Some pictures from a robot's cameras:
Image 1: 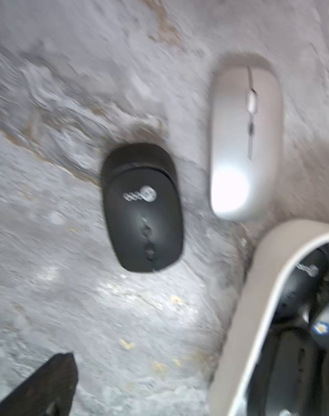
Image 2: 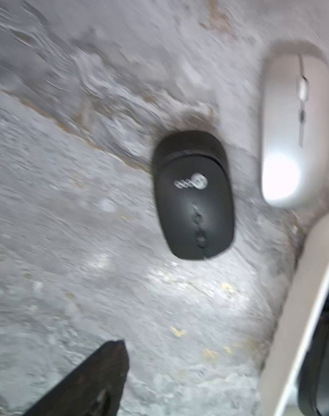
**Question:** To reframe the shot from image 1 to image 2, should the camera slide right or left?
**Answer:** left

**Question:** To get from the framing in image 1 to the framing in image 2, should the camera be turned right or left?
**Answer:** left

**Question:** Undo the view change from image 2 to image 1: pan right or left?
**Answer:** left

